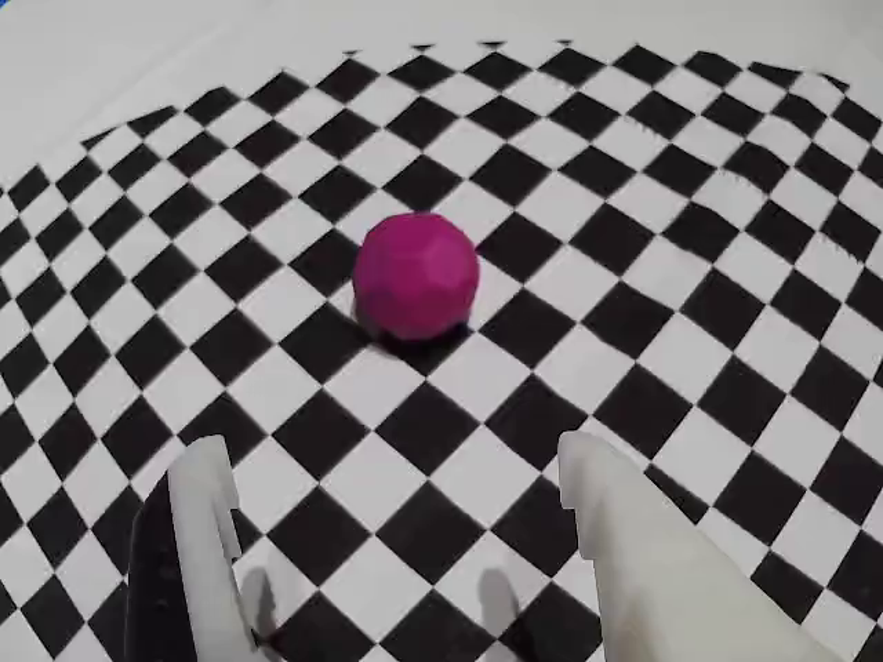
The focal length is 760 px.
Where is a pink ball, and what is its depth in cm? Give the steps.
Location: (415, 276)
Edges: (353, 276), (478, 276)
Size in pixels = 478 - 353 = 125 px
Actual size: about 3.2 cm
Distance = focal length * actual size / size in pixels = 760 * 3.2 / 125 = 19.5 cm
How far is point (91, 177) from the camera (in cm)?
25.4
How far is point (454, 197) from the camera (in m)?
0.237
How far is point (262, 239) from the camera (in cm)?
23.1
